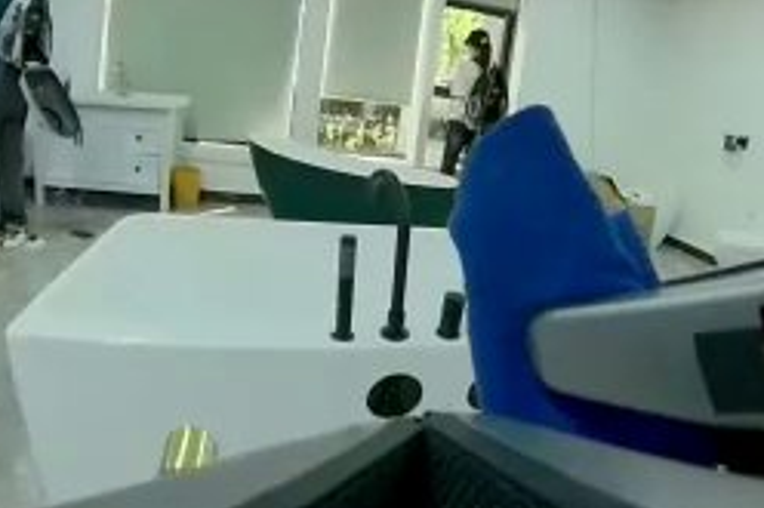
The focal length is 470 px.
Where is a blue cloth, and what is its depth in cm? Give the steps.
Position in the image: (534, 235)
Edge pixels: (469, 334), (654, 275)
Span in the image = sqrt((654 - 469)^2 + (334 - 275)^2) = 194 px
Real span: about 6.1 cm
Depth = focal length * real span / span in the image = 470 * 6.1 / 194 = 14.8 cm
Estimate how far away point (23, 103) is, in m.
2.186
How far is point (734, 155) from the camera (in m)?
3.482
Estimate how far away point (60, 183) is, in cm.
283.1
